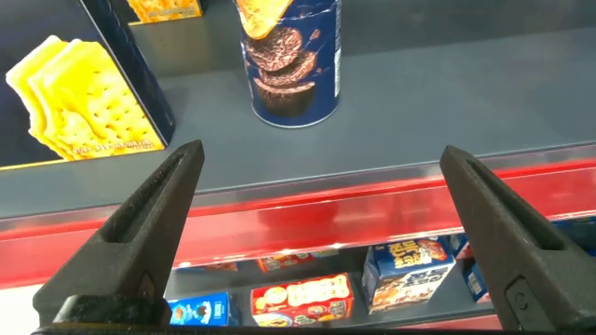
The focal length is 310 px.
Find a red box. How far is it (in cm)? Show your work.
Position in the image: (296, 303)
Endpoints: (251, 311), (352, 294)
Span in the image = √((352 - 251)² + (311 - 294)²) = 102 px
Physical span ≈ 15.1 cm
Depth = focal length × physical span / span in the image = 310 × 15.1 / 102 = 45.9 cm
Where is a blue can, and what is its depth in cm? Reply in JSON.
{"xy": [291, 41], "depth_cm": 16.7}
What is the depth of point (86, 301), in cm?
6.3
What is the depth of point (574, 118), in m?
0.200
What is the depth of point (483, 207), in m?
0.095
